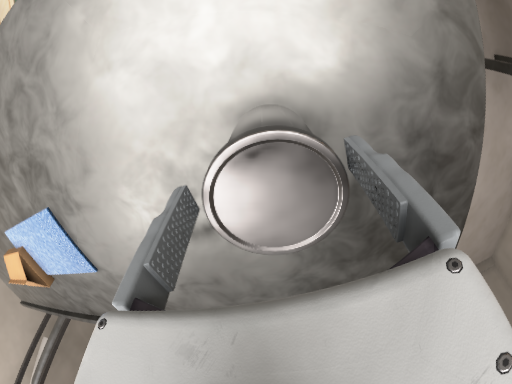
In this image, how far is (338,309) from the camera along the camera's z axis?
0.039 m

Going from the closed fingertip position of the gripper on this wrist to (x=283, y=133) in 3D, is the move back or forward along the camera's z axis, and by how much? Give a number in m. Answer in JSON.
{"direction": "back", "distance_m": 0.033}

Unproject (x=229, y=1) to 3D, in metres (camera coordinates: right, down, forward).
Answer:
(-0.024, -0.170, 0.156)

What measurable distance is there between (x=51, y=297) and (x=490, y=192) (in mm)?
2773

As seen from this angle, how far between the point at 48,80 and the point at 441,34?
465mm

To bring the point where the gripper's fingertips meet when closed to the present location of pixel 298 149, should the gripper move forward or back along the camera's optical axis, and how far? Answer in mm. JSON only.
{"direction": "back", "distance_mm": 26}

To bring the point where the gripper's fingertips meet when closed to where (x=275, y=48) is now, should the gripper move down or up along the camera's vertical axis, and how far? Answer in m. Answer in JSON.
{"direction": "up", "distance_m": 0.120}

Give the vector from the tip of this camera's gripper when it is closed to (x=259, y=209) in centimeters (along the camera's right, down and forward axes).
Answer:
(-0.5, 2.1, -0.5)

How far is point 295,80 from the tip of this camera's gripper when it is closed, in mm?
111

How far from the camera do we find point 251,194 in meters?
0.135

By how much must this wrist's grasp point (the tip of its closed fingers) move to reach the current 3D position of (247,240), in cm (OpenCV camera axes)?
(-1.2, 4.3, 0.9)

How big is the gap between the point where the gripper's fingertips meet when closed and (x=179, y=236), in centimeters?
6.5

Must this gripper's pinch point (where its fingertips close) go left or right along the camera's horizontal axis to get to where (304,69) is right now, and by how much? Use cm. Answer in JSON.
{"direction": "right", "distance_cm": 3.8}

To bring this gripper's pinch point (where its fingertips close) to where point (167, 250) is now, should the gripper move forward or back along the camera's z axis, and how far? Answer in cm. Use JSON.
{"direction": "back", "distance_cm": 3.7}

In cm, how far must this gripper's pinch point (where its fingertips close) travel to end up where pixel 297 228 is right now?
4.0

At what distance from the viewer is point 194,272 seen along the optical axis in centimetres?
34.5

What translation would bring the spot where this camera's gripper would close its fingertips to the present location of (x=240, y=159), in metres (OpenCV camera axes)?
(-0.015, -0.007, -0.022)

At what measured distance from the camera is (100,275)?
1.240 feet

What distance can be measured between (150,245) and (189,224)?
0.039 meters

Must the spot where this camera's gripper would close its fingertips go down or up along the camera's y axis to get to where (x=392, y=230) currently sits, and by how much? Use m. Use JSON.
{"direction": "down", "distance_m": 0.027}
